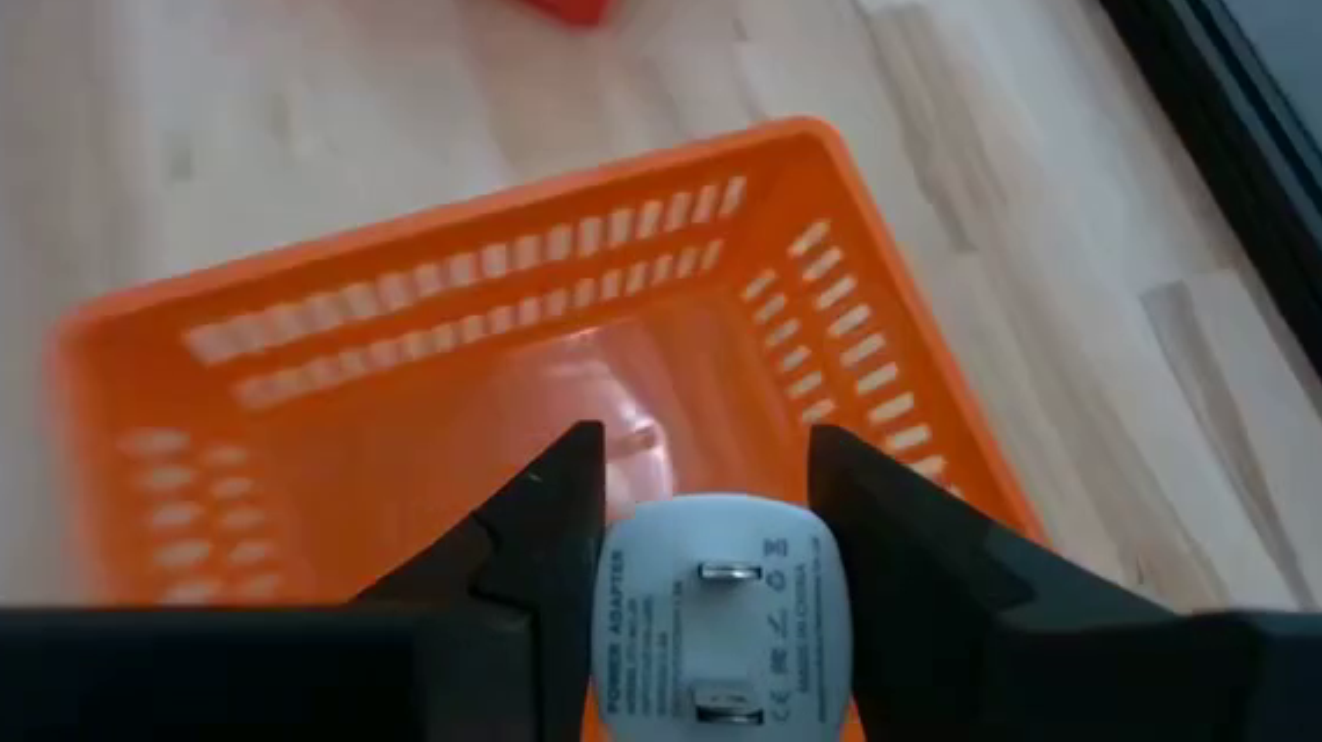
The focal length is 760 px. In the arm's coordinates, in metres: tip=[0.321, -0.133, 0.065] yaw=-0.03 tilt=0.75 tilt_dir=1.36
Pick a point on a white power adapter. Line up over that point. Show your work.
White power adapter: pixel (720, 601)
Going straight down, the gripper lands at: (623, 524)
Offset right in the picture ~ -0.005 m, after correcting for the viewing angle (in raw pixels, the point is right of the landing spot)
Offset up in the picture ~ -0.021 m
Picture right, in the arm's axes = (cos(yaw), sin(yaw)) = (cos(-0.03), sin(-0.03)) = (1.000, -0.030)
Picture up, in the arm's axes = (-sin(yaw), cos(yaw)) = (0.030, 1.000)
Move = offset right * picture right + offset up * picture up = -0.005 * (1.000, -0.030) + (-0.021) * (0.030, 1.000) = (-0.006, -0.021) m
Goal = tip + move = (0.321, -0.133) + (-0.006, -0.021) = (0.315, -0.154) m
Distance to move = sqrt((-0.006)**2 + (-0.021)**2) = 0.022 m
Lined up to begin with (within 0.02 m)? 0.022 >= 0.02, so no
